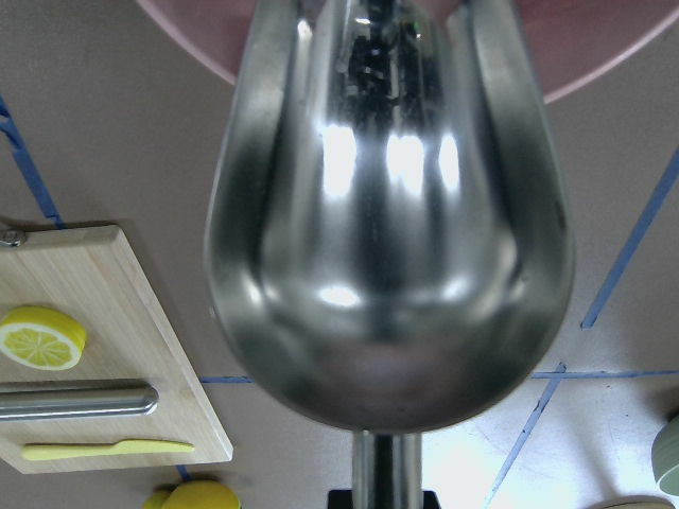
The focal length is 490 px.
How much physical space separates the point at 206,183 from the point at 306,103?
0.175 meters

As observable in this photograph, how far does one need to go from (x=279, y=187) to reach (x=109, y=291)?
25.6 cm

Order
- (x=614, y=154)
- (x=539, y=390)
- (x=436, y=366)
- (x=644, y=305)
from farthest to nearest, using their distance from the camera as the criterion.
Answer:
(x=539, y=390)
(x=644, y=305)
(x=614, y=154)
(x=436, y=366)

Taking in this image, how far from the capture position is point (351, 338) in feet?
0.413

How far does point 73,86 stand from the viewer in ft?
0.850

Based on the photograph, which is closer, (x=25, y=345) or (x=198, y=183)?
(x=198, y=183)

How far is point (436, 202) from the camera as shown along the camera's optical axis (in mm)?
137

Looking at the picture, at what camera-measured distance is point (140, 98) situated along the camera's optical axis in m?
0.264

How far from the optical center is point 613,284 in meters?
0.379

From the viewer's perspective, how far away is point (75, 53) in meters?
0.247

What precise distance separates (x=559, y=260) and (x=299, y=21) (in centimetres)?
10.2

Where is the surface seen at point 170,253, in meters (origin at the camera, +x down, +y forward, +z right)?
(0.001, 0.344, -0.120)

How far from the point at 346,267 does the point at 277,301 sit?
0.021m

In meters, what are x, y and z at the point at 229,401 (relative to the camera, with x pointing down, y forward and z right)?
(0.146, 0.481, -0.109)

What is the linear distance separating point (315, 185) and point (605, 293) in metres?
0.331

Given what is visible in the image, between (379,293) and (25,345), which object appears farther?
(25,345)

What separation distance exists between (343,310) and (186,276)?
258 millimetres

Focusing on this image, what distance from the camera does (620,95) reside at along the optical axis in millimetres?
269

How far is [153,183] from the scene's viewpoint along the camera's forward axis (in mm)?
303

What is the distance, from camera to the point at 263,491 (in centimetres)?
63.7

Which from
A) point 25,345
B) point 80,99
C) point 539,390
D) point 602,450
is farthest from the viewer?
point 602,450

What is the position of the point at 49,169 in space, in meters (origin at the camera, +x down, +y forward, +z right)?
(-0.050, 0.295, -0.175)

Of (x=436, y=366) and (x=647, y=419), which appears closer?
(x=436, y=366)
